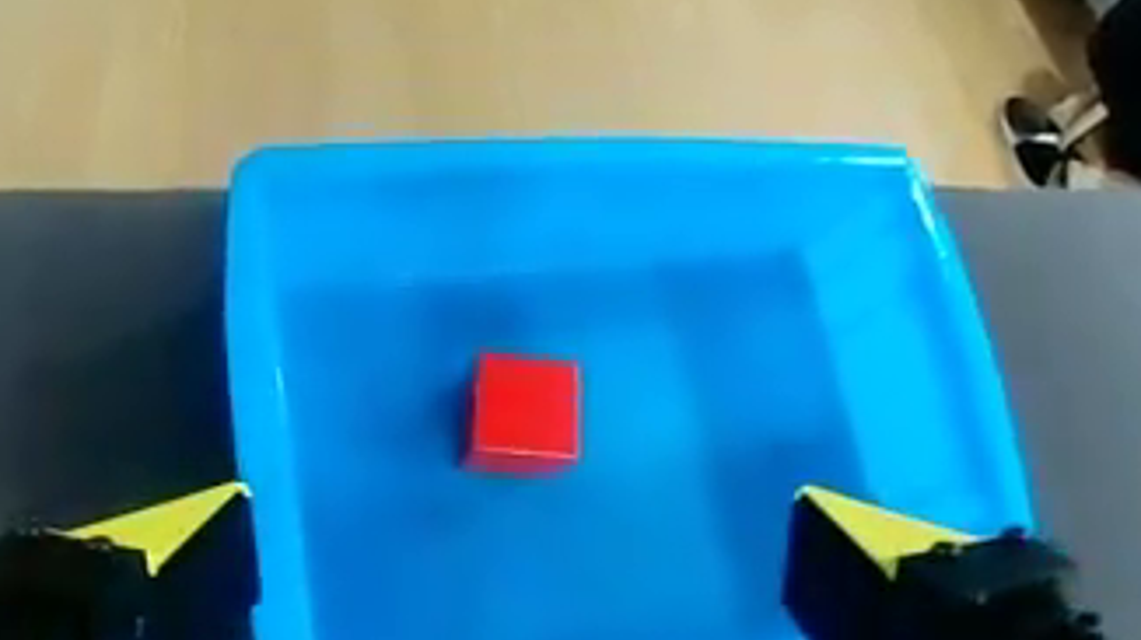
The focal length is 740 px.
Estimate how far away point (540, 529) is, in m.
0.218
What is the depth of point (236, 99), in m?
1.105
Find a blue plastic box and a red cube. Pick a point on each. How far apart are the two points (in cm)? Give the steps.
Blue plastic box: at (558, 176), depth ≈ 20.1 cm
Red cube: at (519, 407), depth ≈ 20.3 cm
Difference across the image ≈ 6.5 cm
Depth difference = 20.3 - 20.1 = 0.2 cm
Distance = sqrt(difference across the image^2 + depth difference^2) = sqrt(6.5^2 + 0.2^2) = 6.5 cm
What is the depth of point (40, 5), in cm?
108.7
